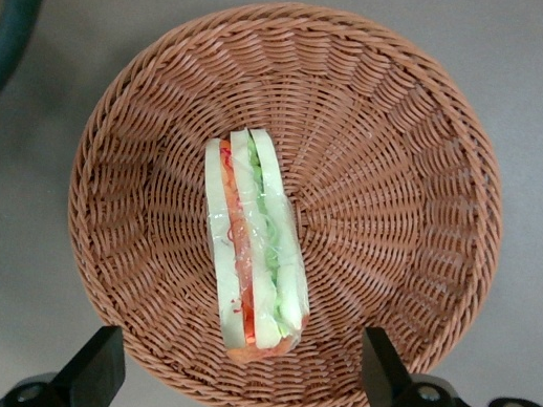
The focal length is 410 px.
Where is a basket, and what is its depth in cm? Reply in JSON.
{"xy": [389, 155], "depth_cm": 29.8}
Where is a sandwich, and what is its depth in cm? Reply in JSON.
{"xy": [252, 250], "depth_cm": 23.5}
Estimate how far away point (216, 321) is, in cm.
33.7
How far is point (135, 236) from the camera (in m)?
0.319
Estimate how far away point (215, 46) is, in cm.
26.2
